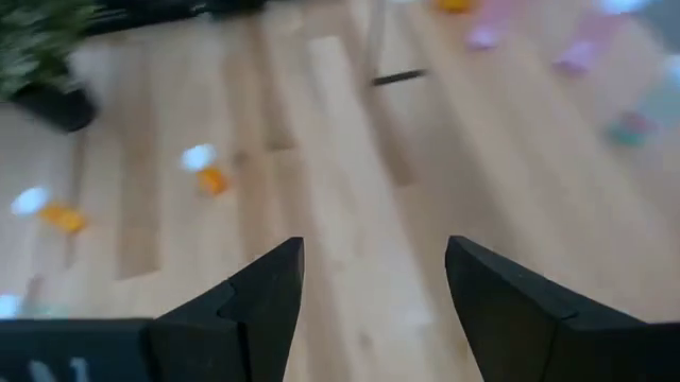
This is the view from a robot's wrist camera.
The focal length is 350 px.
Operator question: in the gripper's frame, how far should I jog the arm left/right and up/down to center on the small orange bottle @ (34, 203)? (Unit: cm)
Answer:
left by 30.9 centimeters / down by 6.9 centimeters
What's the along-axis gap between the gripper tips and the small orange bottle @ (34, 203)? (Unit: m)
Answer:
approx. 0.205 meters
